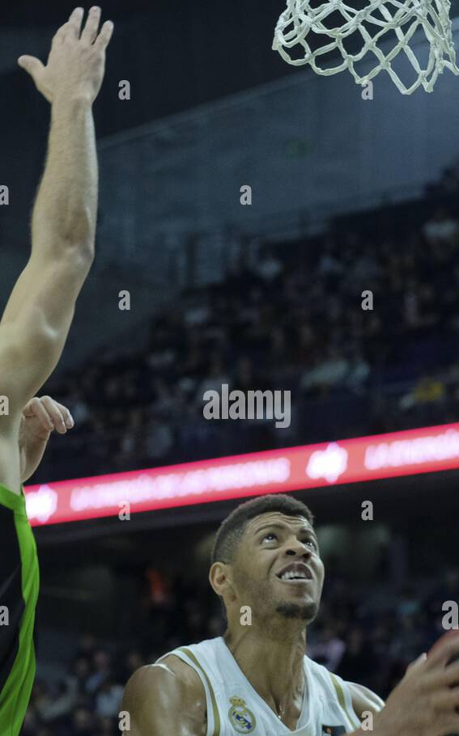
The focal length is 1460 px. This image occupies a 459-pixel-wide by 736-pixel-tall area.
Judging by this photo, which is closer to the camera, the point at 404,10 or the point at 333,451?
the point at 404,10

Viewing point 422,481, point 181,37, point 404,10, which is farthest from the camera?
point 181,37

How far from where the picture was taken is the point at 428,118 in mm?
17306

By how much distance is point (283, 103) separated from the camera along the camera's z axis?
60.6ft

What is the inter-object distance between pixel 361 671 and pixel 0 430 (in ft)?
28.5

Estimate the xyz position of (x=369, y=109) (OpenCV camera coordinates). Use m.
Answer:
(1.70, -3.14, 17.89)

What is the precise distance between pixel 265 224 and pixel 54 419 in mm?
14061

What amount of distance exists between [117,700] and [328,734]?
9.08 m

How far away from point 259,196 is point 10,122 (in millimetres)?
3125

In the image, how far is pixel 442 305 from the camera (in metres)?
14.0

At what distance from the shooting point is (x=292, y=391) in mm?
13516

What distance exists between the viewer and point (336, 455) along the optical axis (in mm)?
11837

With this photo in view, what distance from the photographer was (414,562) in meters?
13.8

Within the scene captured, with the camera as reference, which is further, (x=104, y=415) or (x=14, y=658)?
(x=104, y=415)

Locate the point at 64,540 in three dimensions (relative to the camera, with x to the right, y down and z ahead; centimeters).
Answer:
(-160, 168, 1411)

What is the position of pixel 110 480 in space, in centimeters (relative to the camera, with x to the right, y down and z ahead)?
(-109, 103, 1333)

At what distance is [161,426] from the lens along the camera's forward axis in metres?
13.6

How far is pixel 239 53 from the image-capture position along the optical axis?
1778 centimetres

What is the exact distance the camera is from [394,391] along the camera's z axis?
42.2 feet

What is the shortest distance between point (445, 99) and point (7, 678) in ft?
49.3

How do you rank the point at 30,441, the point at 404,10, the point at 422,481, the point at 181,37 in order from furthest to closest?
the point at 181,37 > the point at 422,481 > the point at 404,10 > the point at 30,441

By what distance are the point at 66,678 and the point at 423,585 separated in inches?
136

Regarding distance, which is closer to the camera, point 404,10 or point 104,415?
point 404,10
